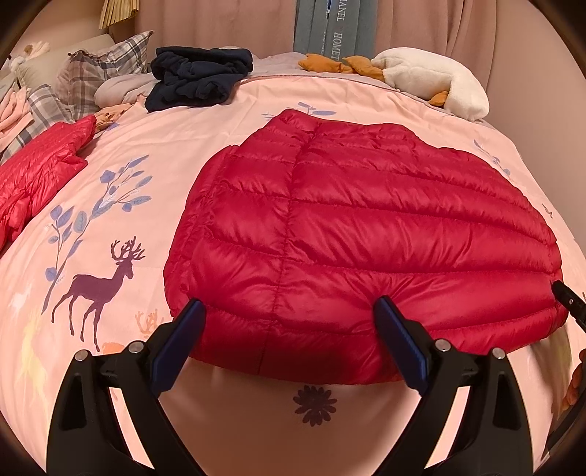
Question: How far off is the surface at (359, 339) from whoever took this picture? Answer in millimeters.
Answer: 102 millimeters

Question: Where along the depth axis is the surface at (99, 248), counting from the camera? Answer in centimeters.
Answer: 17.3 centimeters

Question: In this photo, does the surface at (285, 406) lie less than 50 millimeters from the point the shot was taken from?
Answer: No

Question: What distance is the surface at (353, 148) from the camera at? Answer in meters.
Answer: 0.157 meters

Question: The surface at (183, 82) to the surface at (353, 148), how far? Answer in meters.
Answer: 0.545 meters

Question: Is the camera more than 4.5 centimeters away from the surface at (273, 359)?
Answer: Yes

